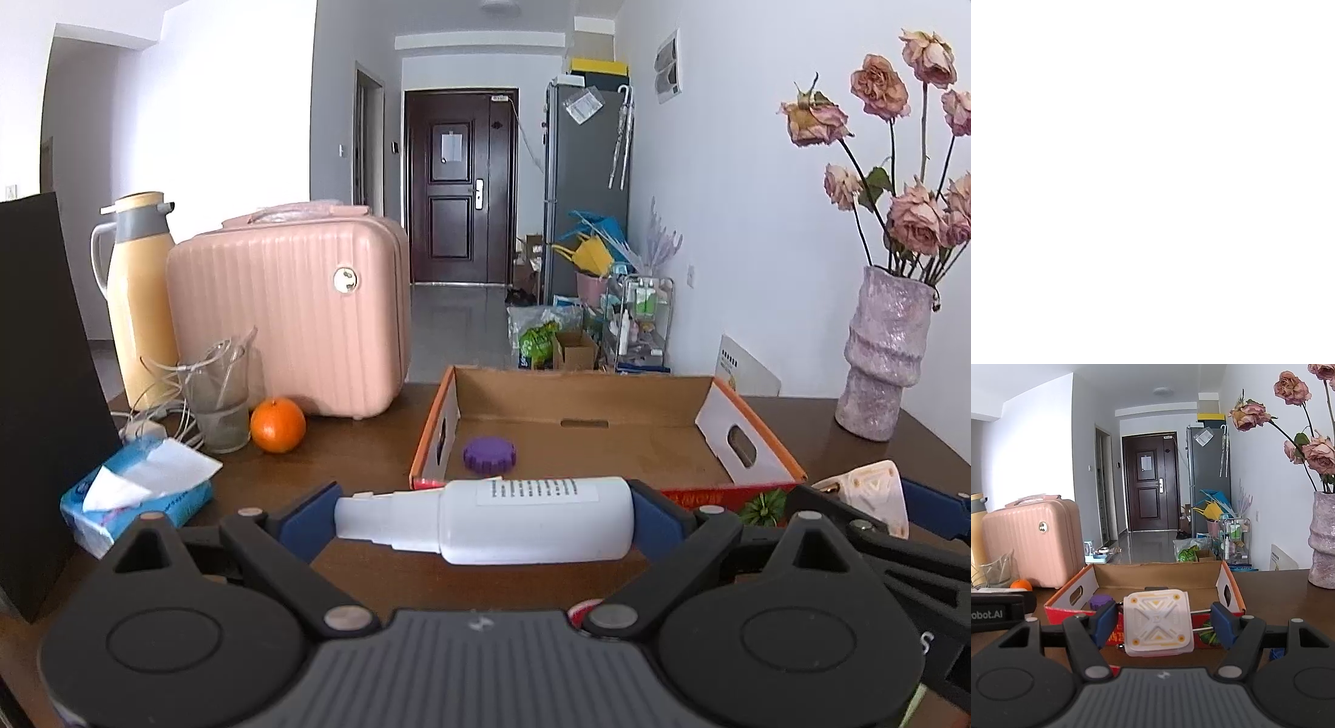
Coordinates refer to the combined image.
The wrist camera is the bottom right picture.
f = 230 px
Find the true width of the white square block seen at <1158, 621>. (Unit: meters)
I'd put it at 0.038 m.
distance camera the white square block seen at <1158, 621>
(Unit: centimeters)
Around 12.2 cm.
